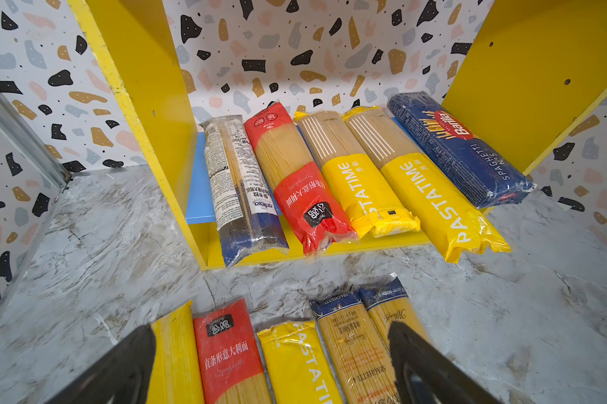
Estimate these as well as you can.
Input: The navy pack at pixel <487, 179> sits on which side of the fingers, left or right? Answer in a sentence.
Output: Relative to the end effector, the navy pack at pixel <487, 179> falls on the right.
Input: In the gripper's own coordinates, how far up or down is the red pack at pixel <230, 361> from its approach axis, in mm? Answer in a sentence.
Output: The gripper's vertical error to the red pack at pixel <230, 361>, expressed in its own frame, is 228 mm down.
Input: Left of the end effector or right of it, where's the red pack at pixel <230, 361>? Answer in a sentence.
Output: With respect to the fingers, the red pack at pixel <230, 361> is located on the left.
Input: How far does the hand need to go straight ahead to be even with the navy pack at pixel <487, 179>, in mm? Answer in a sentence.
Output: Ignoring sideways offset, the navy pack at pixel <487, 179> is ahead of the fingertips along the gripper's pointing direction by 228 mm.
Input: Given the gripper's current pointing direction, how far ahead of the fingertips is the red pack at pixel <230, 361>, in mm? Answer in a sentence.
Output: The forward offset of the red pack at pixel <230, 361> from the gripper's fingertips along the gripper's axis is 135 mm.
